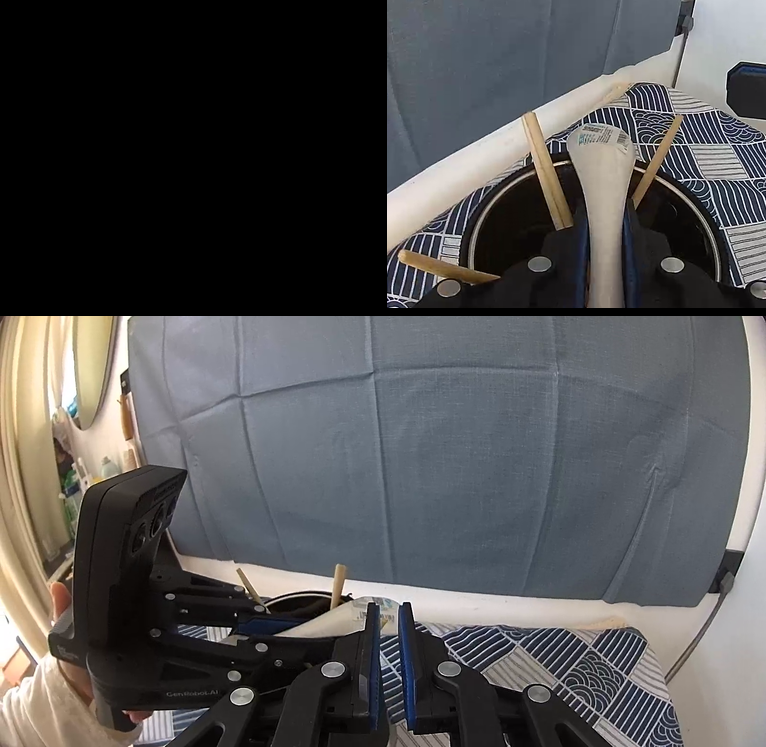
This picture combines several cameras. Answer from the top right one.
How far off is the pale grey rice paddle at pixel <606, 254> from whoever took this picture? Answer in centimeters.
The camera is 9.6 centimeters from the pale grey rice paddle at pixel <606, 254>.
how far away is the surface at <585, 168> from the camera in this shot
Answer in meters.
Roughly 0.120 meters.
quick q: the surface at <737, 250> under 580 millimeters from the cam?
yes
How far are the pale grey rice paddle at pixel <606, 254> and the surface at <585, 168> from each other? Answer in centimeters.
approx 3.8 centimeters
